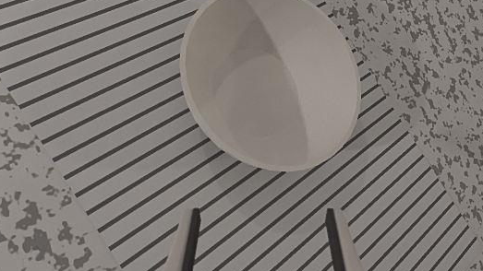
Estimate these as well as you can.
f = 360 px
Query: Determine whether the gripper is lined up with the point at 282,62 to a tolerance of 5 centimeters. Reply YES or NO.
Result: YES
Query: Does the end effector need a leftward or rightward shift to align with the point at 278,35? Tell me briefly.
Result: Right, no doubt.
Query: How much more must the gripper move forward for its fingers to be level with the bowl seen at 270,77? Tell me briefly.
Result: Approximately 13.9 centimeters.
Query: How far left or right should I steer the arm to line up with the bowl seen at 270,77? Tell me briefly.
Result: Just about 0.6 centimeters to the right.
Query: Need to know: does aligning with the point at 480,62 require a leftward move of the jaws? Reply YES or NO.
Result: NO
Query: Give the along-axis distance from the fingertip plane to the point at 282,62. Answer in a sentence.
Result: It's 15.1 centimeters.
